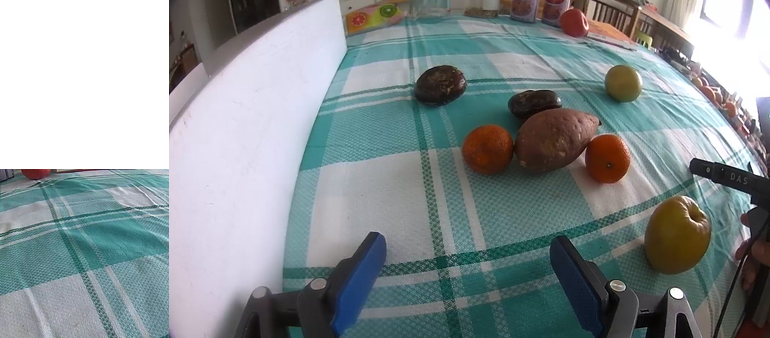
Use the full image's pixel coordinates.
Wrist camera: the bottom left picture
Find the distance between point (x=145, y=203) and the camera.
Answer: 26.5 centimeters
In terms of depth, which comes first from the camera: point (x=50, y=186) or point (x=57, y=291)?
Answer: Point (x=57, y=291)
Camera distance of point (x=60, y=188)?
Answer: 32.1 centimeters
Tell me how far into the scene point (x=129, y=266) sits, measured from the camera.
Answer: 16.2 centimeters
From the camera, how far is point (x=130, y=288)?
Answer: 14.2 centimeters
Camera distance of point (x=82, y=241)?
Answer: 19.1 centimeters
